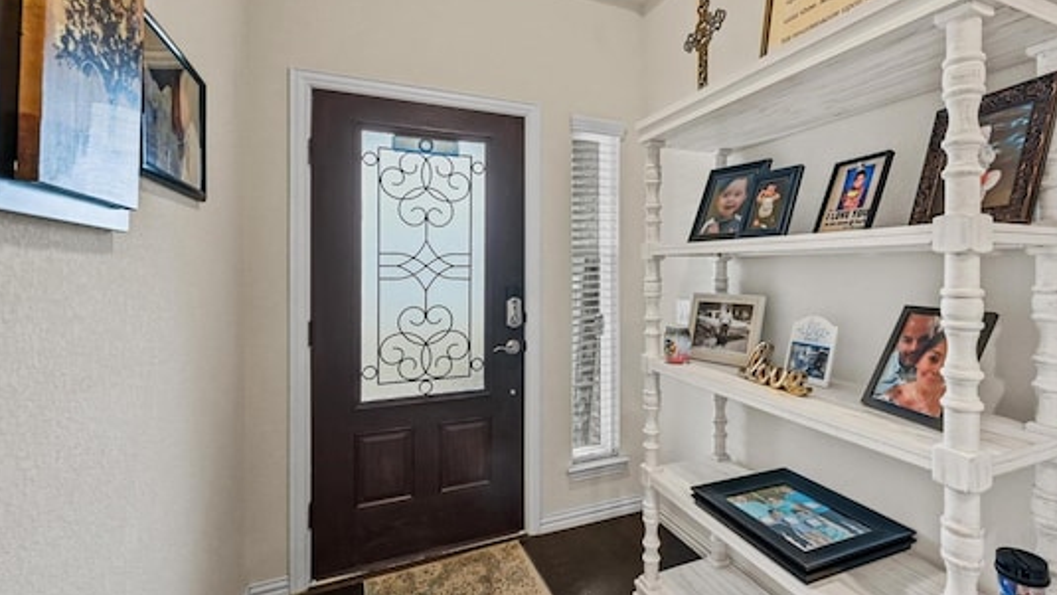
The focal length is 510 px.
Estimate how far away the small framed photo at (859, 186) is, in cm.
150.8
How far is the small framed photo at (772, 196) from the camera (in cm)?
174.3
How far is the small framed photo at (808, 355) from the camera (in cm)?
168.5
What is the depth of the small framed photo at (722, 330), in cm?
199.0
